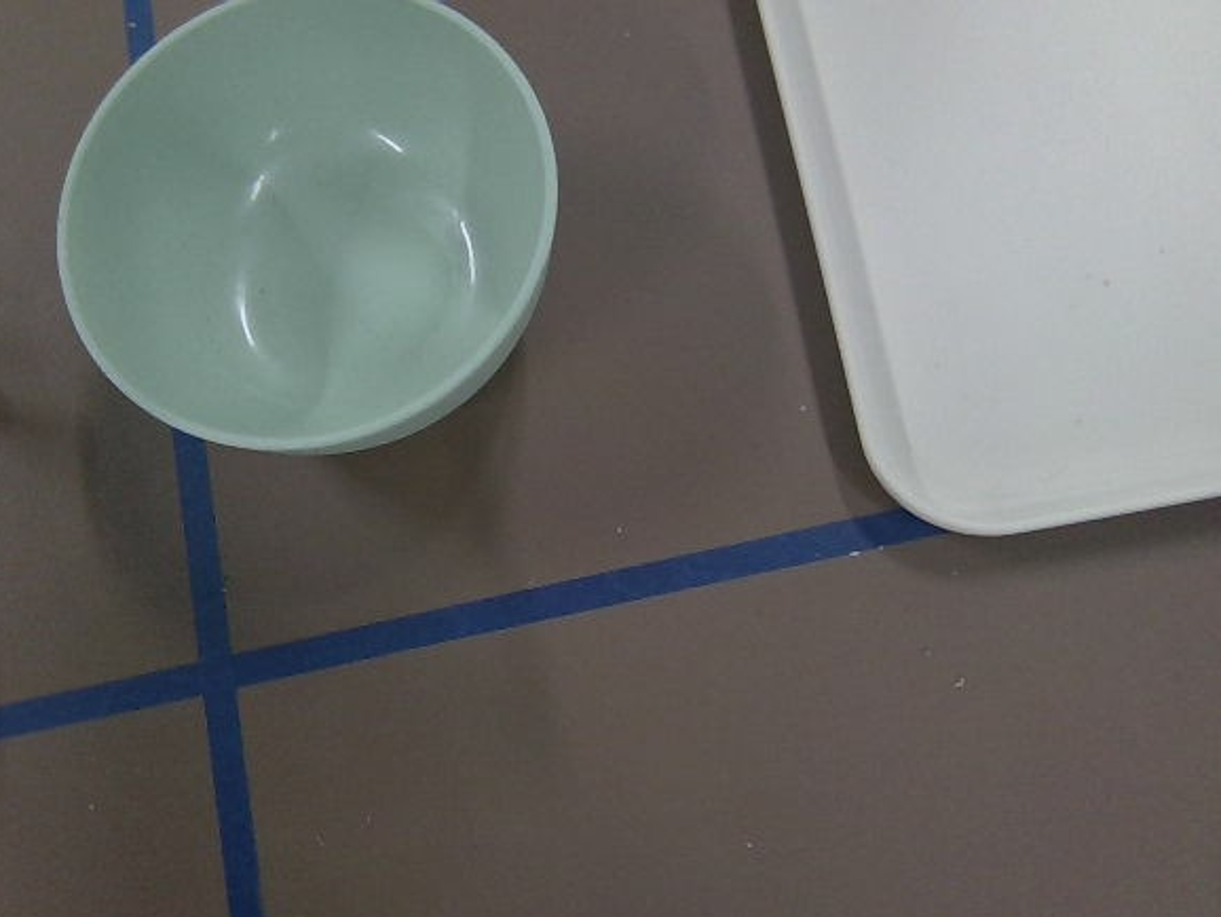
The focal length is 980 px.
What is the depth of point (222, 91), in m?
0.283
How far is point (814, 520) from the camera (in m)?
0.284
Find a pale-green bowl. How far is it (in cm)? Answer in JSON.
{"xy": [311, 195], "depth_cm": 30.6}
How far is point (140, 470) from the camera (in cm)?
30.7
